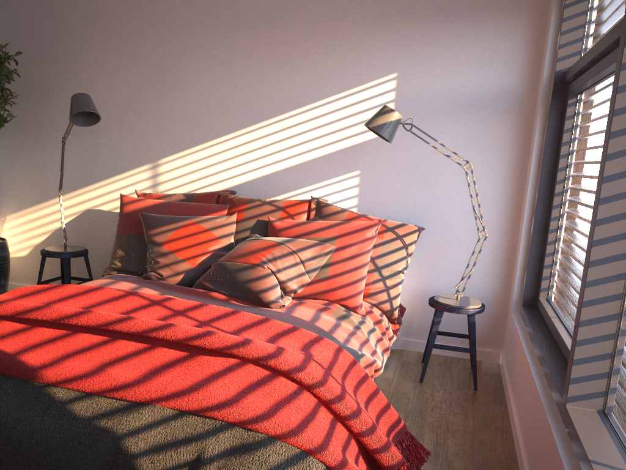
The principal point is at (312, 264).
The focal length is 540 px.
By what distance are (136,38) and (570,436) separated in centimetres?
379

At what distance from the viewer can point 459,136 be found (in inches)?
138

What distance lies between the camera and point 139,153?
4.13 meters

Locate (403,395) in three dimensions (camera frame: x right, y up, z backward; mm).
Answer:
(512, -742, -3072)

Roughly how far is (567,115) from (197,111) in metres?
2.47

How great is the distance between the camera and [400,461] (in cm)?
185

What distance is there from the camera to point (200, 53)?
387 centimetres

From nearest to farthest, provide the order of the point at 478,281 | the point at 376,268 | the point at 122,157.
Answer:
the point at 376,268, the point at 478,281, the point at 122,157

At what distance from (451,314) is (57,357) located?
8.39 feet

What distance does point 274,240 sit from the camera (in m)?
3.08

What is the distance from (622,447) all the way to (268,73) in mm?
3091

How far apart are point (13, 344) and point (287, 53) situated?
8.48ft

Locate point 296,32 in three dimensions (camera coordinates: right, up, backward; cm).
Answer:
(-11, 157, -367)

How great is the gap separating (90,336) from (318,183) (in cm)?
209

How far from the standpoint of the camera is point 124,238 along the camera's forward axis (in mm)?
3471

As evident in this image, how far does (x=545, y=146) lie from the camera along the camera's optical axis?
3.16 m

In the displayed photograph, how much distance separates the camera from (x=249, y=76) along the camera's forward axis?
381 centimetres

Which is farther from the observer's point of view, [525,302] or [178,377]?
[525,302]

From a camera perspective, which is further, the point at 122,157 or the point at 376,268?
the point at 122,157

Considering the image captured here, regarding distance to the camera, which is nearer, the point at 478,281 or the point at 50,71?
the point at 478,281

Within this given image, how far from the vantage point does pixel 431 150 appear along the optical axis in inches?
140

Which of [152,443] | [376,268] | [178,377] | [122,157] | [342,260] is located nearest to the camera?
[152,443]

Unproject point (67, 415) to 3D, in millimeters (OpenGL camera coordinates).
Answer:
(-834, -511, -1840)
